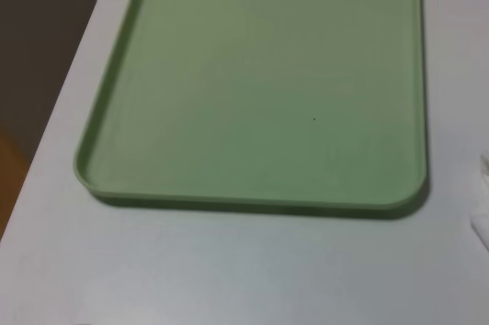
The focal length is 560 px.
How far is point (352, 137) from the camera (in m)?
0.417
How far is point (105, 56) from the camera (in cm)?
49.0
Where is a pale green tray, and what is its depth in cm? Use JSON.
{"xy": [235, 105], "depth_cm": 44.3}
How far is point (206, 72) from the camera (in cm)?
46.5
